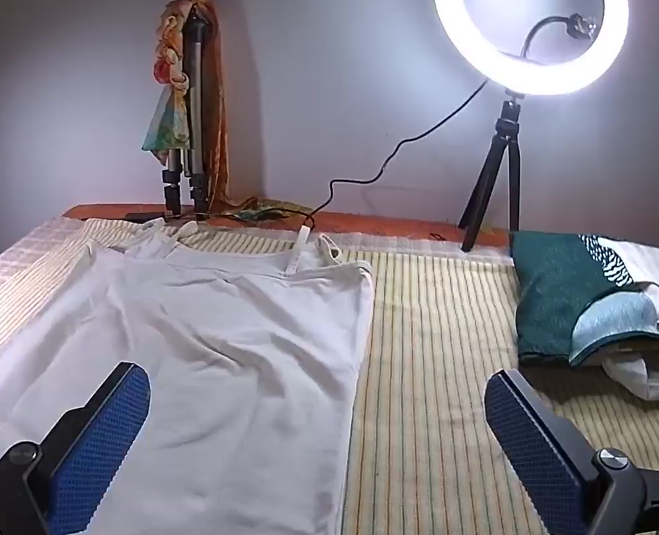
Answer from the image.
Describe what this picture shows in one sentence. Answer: A white garment with straps lies spread out on a striped cloth between two blue gripper pads, with a lit ring light on a stand, a green and white bundle of fabric, and a stand draped with colorful cloth around it.
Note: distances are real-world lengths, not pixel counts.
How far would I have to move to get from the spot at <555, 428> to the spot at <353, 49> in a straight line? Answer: 54.6 cm
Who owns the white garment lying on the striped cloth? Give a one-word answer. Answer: Unknown
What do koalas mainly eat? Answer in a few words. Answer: Eucalyptus leaves
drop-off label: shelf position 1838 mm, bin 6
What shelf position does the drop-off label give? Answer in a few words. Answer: 1838 mm
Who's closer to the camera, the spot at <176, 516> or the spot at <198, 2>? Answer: The spot at <176, 516>
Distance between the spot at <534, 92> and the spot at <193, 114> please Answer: 46.7 cm
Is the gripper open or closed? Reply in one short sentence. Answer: The gripper is open.
